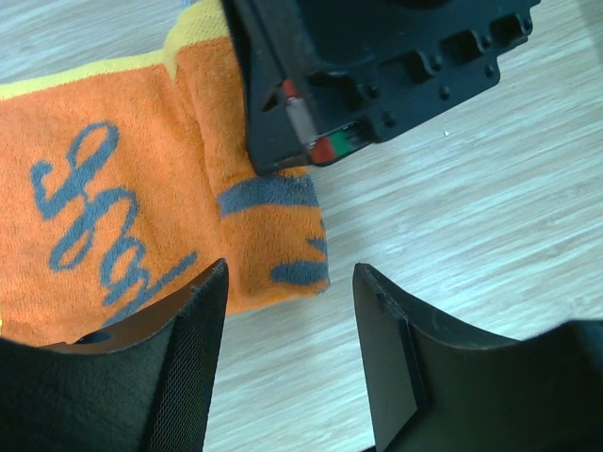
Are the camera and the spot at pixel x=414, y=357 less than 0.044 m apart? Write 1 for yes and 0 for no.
0
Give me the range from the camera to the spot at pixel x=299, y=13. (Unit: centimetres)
Approx. 6.4 cm.
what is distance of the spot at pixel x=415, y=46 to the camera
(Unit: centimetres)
Approx. 7.9 cm.
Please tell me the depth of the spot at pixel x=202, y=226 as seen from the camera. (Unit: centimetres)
Approx. 18.1 cm.
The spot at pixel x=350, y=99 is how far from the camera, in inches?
Approx. 2.9 in.
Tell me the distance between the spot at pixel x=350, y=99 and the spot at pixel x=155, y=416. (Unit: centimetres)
Approx. 7.4 cm.
